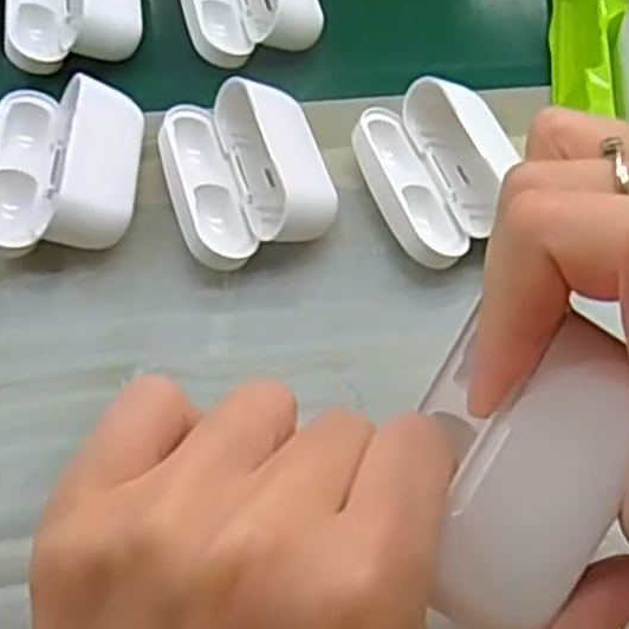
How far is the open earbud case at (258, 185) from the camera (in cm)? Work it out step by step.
Edge pixels: (231, 77), (297, 242)
True size: about 6.3 cm
Size in the image = sqrt((297 - 231)^2 + (242 - 77)^2) = 178 px
Focal length: about 890 px
Depth = focal length * true size / size in the image = 890 * 6.3 / 178 = 31.5 cm
